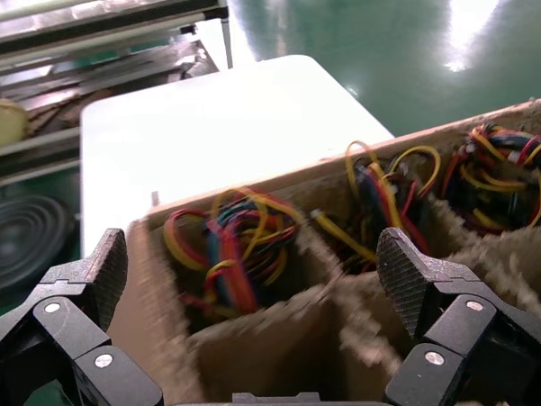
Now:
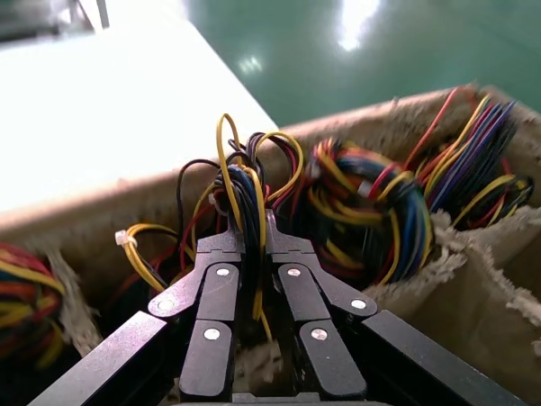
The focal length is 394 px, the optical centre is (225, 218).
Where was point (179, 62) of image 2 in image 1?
[305, 89]
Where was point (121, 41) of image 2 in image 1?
[254, 75]
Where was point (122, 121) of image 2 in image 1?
[261, 139]
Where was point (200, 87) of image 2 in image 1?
[325, 109]
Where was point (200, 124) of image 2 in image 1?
[328, 140]
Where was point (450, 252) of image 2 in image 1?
out of view
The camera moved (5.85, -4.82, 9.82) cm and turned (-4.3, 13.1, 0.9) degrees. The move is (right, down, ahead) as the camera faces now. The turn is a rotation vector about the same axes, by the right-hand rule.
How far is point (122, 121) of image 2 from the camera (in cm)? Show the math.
Match in image 1: (261, 139)
Lens distortion: small
Corrected for the turn = (261, 139) rotated by (4.3, -13.1, -0.9) degrees = (169, 107)
Disparity in x = 169 - 122 = 47 px
Pixels from centre = 169 - 225 = -56 px
Depth = (focal length · move right - pixels from centre · move ahead) / disparity = (394 · 5.85 - (-56) · 9.82) / 47 = (2304.9 - (-549.92)) / 47 = 2854.82 / 47 = 60.7 cm
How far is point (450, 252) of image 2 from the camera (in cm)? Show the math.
Match in image 1: out of view, so can't triangulate
Depth by eye ≈ 19.9 cm
